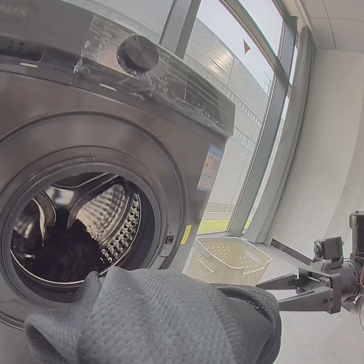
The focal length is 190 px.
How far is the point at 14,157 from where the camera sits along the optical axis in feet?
0.595

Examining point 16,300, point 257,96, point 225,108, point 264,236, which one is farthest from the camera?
point 264,236

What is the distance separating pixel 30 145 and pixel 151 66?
0.205 m

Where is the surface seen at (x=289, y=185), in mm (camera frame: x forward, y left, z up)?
(2145, -1305, -8)

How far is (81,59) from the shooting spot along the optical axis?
0.198m

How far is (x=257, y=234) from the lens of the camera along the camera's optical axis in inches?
81.12

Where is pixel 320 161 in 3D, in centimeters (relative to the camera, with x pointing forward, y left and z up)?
(196.6, -163.0, 29.8)

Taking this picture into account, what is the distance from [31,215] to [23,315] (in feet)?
0.988

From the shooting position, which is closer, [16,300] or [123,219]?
[16,300]

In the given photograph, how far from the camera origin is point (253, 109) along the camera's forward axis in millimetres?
1778

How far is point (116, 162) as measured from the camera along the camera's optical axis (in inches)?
11.33

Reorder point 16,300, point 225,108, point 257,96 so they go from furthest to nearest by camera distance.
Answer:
1. point 257,96
2. point 225,108
3. point 16,300

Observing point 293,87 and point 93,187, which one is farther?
point 293,87

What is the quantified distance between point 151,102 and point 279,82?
7.245ft

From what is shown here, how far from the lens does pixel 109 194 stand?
0.617 meters

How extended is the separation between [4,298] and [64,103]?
1.084ft

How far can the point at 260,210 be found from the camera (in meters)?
2.073

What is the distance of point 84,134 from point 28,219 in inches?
15.24

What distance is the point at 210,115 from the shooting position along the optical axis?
15.50 inches

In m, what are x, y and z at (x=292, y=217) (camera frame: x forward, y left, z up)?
(2.110, -1.361, -0.390)

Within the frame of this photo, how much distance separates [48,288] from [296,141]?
2522 millimetres

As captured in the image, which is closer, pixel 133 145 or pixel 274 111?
pixel 133 145

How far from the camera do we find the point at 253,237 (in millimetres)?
2079
